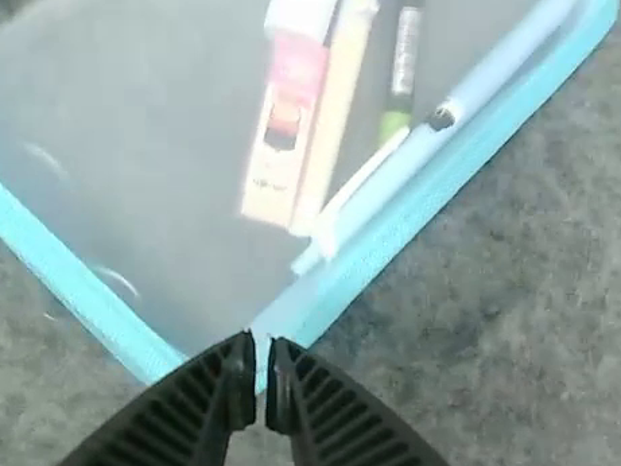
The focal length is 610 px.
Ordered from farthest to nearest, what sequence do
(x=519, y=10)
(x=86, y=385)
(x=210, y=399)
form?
(x=519, y=10) → (x=86, y=385) → (x=210, y=399)

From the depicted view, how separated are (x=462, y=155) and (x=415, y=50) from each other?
42 millimetres

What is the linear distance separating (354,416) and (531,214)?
14.5cm

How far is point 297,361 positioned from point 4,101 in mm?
131

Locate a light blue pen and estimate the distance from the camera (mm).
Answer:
[458,96], 212 mm

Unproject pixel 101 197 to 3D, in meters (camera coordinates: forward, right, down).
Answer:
(0.192, -0.066, -0.011)

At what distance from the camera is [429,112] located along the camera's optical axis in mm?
216

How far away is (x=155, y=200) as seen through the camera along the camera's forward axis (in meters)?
0.196

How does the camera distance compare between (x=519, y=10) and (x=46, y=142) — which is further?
(x=519, y=10)

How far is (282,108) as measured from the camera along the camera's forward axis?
207 millimetres

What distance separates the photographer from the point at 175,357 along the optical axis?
0.184 m

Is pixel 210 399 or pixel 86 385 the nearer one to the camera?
pixel 210 399

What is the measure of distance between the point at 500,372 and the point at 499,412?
14 millimetres

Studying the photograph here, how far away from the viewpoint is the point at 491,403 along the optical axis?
8.44 inches

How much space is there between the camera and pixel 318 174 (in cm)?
20.7

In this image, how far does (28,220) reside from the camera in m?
0.180

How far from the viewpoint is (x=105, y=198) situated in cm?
19.3

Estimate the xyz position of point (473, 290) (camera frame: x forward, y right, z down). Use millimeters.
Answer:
(217, 58, 21)
